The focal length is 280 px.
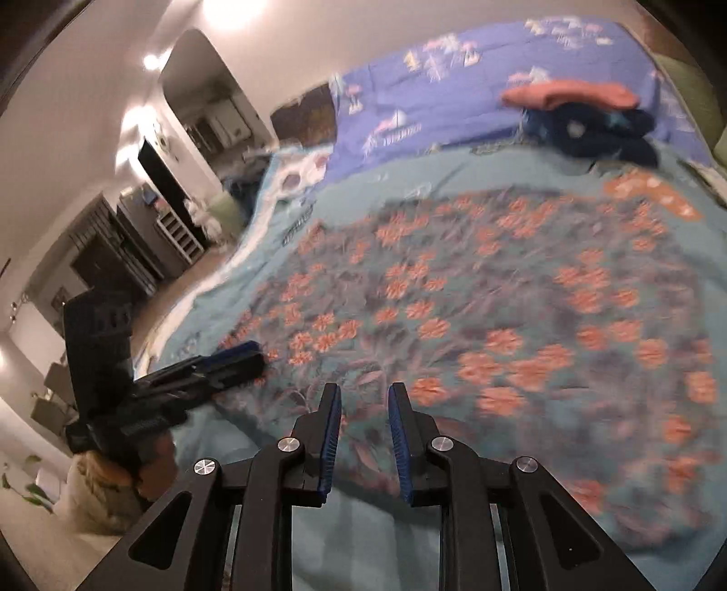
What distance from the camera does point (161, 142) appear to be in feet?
6.93

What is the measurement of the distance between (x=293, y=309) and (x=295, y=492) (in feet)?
0.80

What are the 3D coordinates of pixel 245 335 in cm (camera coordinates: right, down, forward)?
(-13.9, 1.9, 30.6)

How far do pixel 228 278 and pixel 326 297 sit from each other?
746mm

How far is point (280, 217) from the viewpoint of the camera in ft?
3.39

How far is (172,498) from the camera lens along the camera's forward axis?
0.05 meters

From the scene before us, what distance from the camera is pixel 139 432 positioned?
0.11 meters

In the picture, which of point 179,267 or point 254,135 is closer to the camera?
point 254,135

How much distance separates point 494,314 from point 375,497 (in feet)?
0.44

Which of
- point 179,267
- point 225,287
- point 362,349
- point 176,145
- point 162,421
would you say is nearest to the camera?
point 162,421

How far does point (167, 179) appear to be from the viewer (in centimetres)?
267.5

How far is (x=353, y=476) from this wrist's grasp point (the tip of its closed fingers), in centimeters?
5.5

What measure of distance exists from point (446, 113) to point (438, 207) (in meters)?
0.72

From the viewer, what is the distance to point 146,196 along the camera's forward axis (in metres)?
2.90

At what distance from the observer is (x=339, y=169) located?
1000mm

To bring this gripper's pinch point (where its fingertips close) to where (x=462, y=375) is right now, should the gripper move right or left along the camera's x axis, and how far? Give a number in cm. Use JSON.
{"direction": "right", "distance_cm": 5.6}

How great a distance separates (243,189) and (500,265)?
1312mm

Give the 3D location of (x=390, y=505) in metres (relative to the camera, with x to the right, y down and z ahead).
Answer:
(0.014, 0.097, 0.122)

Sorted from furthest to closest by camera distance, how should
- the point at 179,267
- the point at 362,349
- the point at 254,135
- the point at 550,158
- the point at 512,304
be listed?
the point at 179,267 → the point at 254,135 → the point at 550,158 → the point at 362,349 → the point at 512,304

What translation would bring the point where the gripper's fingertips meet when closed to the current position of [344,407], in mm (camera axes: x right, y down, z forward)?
(-15, 22, 49)

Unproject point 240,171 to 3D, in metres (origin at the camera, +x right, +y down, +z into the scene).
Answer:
(-0.615, -0.730, 1.146)

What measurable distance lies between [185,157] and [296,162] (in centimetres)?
219.9

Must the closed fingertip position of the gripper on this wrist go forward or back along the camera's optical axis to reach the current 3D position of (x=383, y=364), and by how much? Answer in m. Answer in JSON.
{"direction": "forward", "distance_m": 0.058}

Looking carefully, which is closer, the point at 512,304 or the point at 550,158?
the point at 512,304

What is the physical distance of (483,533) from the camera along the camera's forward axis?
4.4cm

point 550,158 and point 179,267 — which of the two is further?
point 179,267

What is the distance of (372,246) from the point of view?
0.31m
